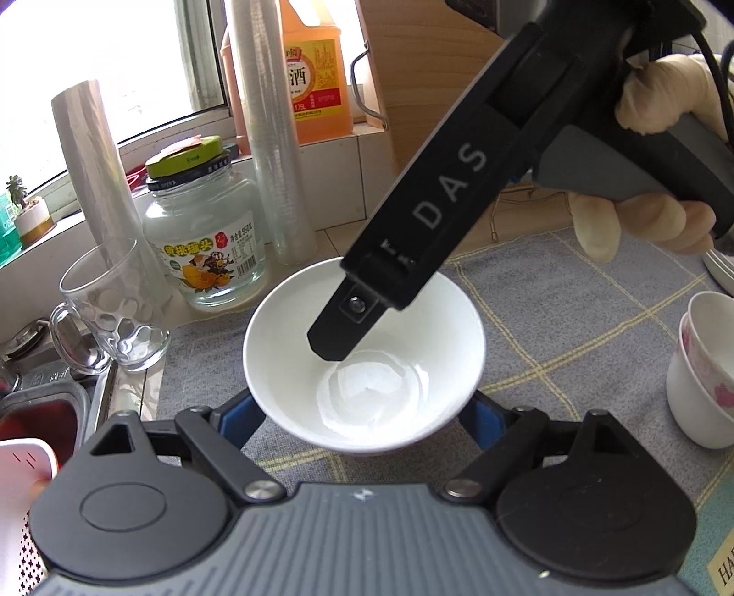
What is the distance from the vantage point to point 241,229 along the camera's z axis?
0.27m

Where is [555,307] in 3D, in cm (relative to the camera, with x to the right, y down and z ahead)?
(16.2, -0.1, 25.6)

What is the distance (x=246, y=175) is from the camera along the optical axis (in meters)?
0.30

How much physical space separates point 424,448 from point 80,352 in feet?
1.00

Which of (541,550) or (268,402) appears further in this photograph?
(268,402)

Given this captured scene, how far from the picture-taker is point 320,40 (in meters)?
0.28

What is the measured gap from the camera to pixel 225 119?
0.39 metres

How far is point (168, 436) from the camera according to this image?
8.6 centimetres

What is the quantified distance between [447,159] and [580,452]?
0.07 metres

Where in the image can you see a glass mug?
[115, 312]

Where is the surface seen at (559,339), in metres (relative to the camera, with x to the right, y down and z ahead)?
(0.149, 0.023, 0.229)

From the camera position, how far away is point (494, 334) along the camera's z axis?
24.3 centimetres

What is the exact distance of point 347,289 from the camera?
10.5cm

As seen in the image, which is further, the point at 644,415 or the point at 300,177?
the point at 300,177

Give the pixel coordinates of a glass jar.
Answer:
(207,239)

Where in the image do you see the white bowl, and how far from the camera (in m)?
(436,339), 0.159 m

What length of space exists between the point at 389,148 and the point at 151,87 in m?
0.37

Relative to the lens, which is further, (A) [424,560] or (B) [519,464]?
(B) [519,464]

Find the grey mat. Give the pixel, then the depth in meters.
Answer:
(574, 321), 0.241 meters

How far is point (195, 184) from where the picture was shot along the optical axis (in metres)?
0.24

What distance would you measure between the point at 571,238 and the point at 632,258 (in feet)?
0.27
